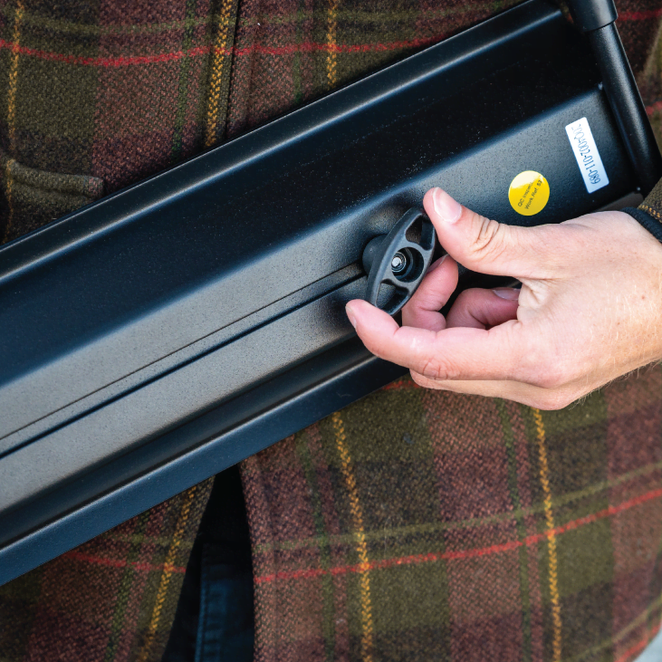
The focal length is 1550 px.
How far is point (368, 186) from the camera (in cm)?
80.7
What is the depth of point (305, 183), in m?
0.803
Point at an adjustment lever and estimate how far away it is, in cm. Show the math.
Position in the image: (398, 262)
Edge pixels: (378, 305), (422, 212)
Size in pixels = sqrt((422 - 378)^2 + (305 - 212)^2) = 103 px
Actual size: about 5.3 cm
Distance = focal length * actual size / size in pixels = 1550 * 5.3 / 103 = 79.8 cm
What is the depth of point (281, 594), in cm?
82.3
